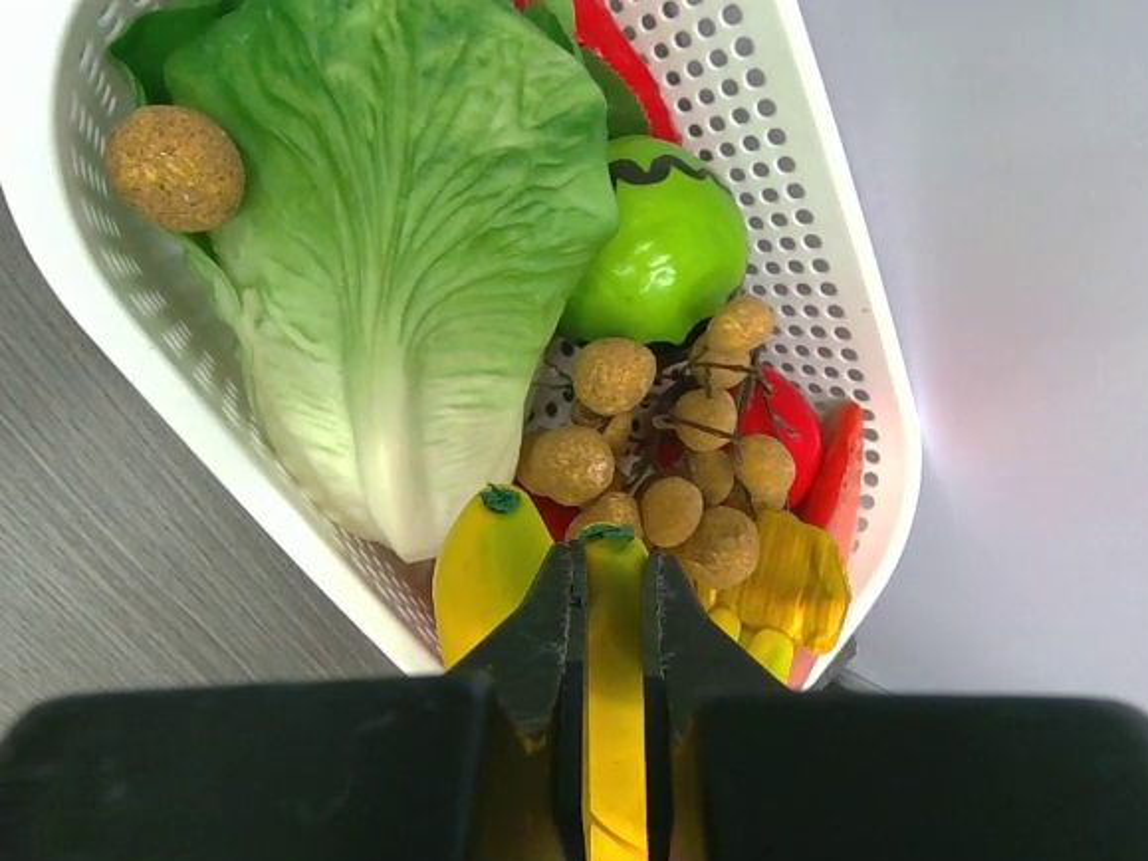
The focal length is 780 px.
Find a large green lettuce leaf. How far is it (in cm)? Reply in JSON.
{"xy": [377, 258], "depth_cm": 19.8}
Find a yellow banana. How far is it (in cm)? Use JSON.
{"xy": [617, 715], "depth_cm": 12.9}
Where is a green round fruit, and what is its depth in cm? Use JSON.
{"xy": [663, 248], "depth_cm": 25.8}
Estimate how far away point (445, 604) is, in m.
0.16
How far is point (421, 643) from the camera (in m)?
0.24
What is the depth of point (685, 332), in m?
0.28
